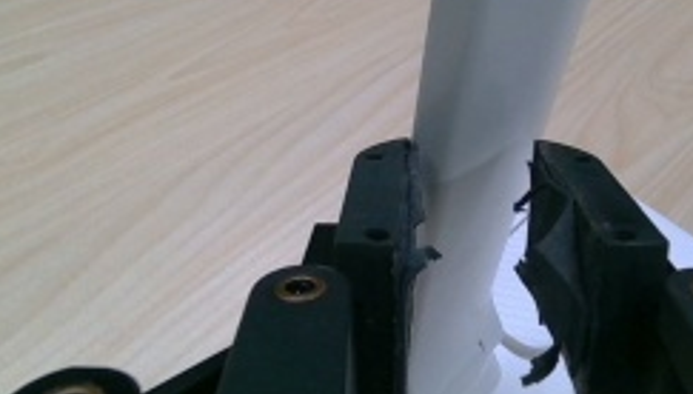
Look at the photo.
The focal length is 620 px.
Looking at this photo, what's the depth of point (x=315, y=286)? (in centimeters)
7.3 cm
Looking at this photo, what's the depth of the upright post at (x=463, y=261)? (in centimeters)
13.3 cm
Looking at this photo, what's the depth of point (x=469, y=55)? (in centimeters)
10.3 cm
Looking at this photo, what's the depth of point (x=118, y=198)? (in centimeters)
26.3 cm
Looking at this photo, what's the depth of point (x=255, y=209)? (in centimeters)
26.1 cm
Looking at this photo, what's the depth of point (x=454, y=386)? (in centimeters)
17.4 cm
